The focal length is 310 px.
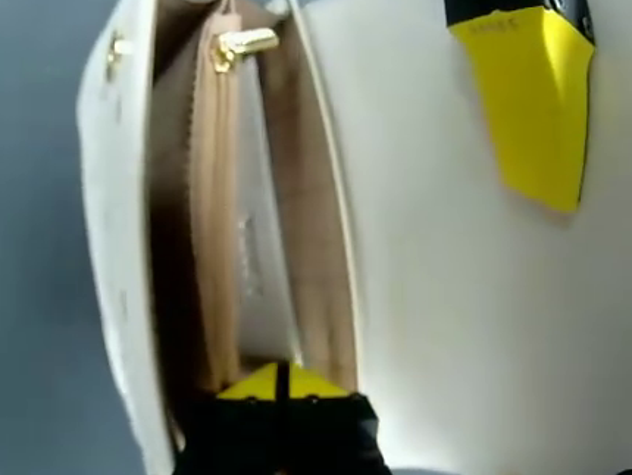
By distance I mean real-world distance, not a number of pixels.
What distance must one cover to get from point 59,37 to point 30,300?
0.628 ft

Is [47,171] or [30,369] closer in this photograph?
[30,369]

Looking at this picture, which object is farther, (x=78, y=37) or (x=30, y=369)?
(x=78, y=37)

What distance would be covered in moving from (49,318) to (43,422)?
0.223ft

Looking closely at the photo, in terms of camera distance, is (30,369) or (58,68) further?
(58,68)

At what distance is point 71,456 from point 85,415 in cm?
3.5

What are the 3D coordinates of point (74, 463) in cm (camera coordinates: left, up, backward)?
(14.4, -14.1, -11.0)

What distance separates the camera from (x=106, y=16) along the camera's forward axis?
15.9cm

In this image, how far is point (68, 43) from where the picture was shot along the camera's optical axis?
14.1 centimetres

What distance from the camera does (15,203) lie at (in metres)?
0.12

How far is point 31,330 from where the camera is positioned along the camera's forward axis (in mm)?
116

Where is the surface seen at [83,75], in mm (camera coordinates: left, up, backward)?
(155, 114, -149)

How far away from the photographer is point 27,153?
12.5 cm

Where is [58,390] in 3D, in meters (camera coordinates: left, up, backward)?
(0.146, -0.089, -0.118)

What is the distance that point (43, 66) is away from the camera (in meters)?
0.13

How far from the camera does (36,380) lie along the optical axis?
111mm

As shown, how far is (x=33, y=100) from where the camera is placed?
0.417 feet

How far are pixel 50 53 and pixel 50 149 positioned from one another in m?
0.08

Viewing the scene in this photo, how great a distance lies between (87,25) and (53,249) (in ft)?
0.57

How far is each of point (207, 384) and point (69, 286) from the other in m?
0.12

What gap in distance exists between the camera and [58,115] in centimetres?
13.8
